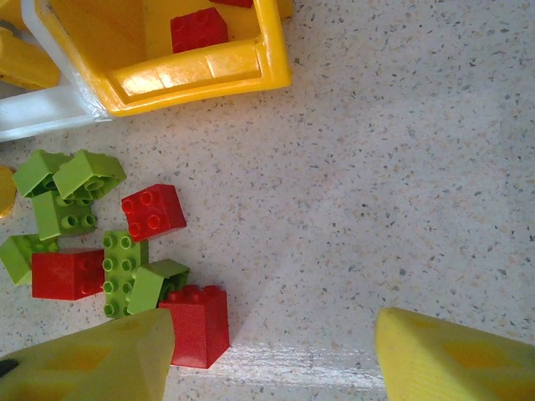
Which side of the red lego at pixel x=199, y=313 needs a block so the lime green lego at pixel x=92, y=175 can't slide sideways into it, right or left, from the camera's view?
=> left
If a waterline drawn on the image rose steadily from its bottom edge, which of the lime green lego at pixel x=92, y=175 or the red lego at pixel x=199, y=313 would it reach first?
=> the red lego
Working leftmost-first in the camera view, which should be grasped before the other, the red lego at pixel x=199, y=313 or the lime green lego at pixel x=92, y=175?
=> the lime green lego
